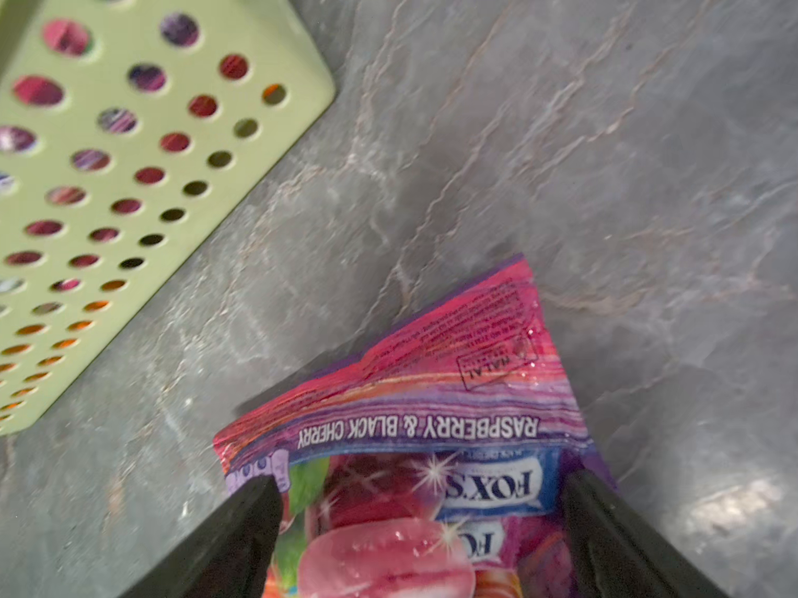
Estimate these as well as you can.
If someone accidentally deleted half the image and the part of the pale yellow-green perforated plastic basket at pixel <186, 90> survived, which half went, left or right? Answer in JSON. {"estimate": "right"}
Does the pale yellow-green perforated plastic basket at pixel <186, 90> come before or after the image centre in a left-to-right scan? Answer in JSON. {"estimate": "before"}
